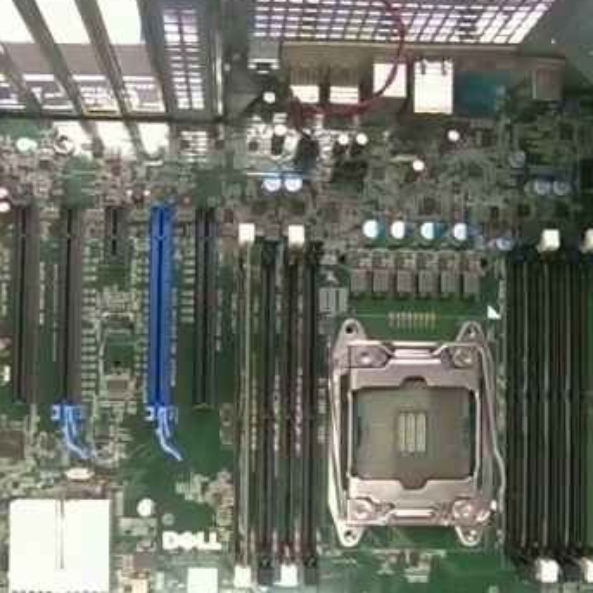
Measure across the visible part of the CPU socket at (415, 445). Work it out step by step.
Physical span ~ 8.4 cm
Edge pixels: (415, 343), (415, 526)
Span in pixels = 526 - 343 = 183 px
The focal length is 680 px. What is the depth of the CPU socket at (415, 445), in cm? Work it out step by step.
Distance = focal length * physical span / span in pixels = 680 * 8.4 / 183 = 31.2 cm
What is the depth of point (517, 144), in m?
0.322
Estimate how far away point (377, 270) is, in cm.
31.3
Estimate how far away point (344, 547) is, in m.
0.313
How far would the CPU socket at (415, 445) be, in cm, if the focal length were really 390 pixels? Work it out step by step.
Distance = focal length * physical span / span in pixels = 390 * 8.4 / 183 = 17.9 cm
